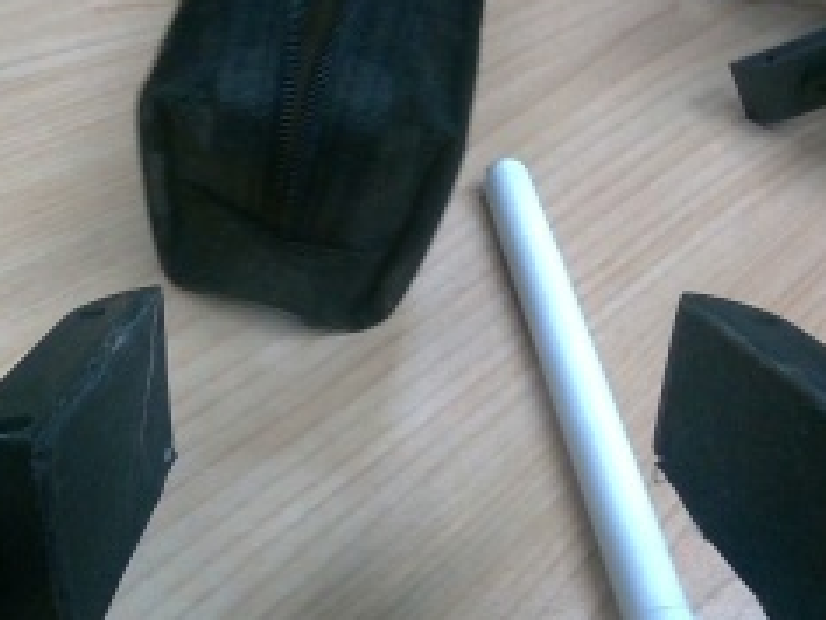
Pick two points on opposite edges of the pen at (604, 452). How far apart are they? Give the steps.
True size ~ 1.2 cm
Opposite edges: (573, 464), (629, 444)
Size in the image = sqrt((629 - 573)**2 + (464 - 444)**2) = 59 px
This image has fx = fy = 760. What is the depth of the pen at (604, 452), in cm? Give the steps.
Distance from the camera = focal length * true size / size in the image = 760 * 1.2 / 59 = 15.5 cm
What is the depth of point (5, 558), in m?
0.068
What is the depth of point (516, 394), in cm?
17.6
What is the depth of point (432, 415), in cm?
16.9
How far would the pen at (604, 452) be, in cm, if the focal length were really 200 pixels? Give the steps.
Distance from the camera = focal length * true size / size in the image = 200 * 1.2 / 59 = 4.1 cm
